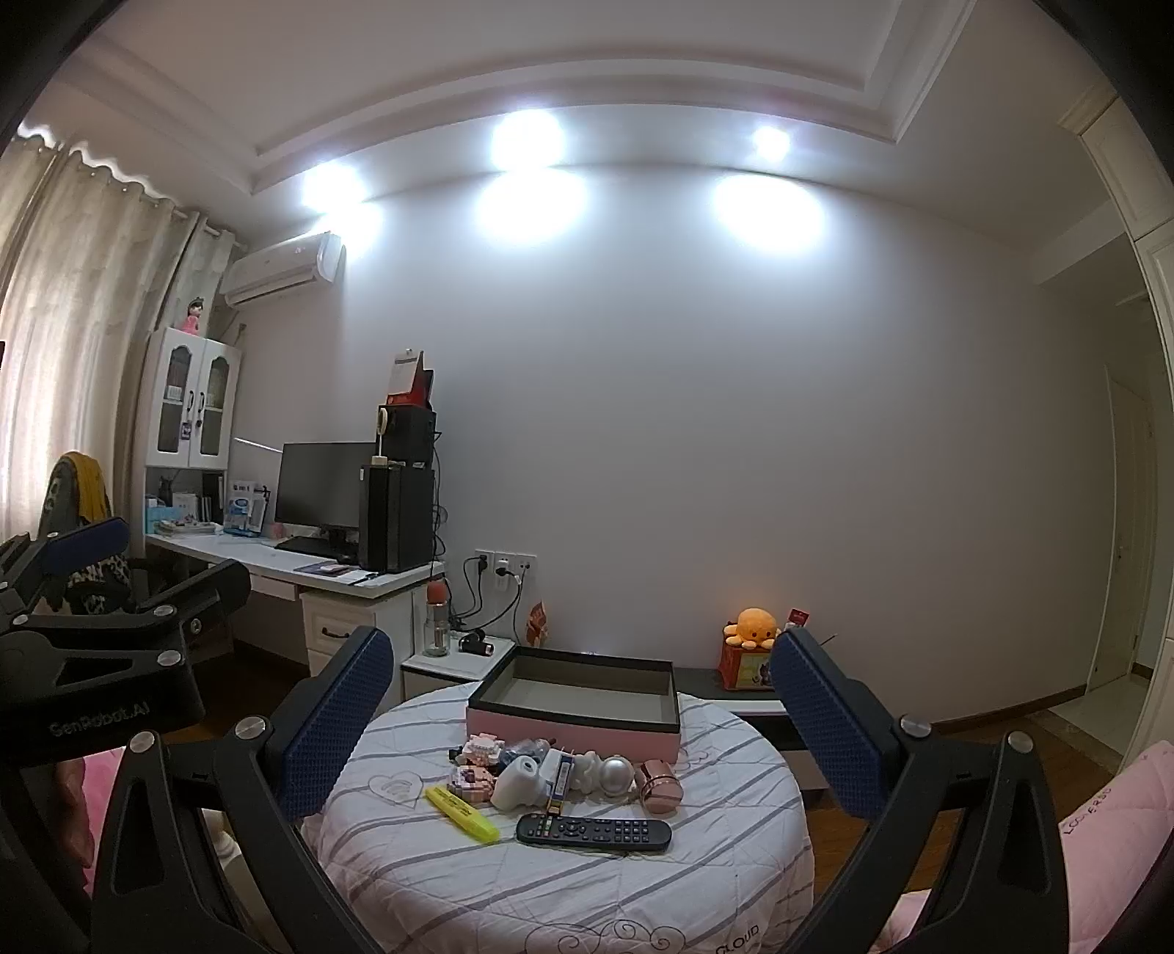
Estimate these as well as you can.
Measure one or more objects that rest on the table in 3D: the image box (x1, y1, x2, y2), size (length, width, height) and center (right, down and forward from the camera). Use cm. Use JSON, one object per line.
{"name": "yellow highlighter", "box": [423, 786, 500, 843], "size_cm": [9.8, 1.8, 1.5], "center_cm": [-12.5, 33.5, 34.5]}

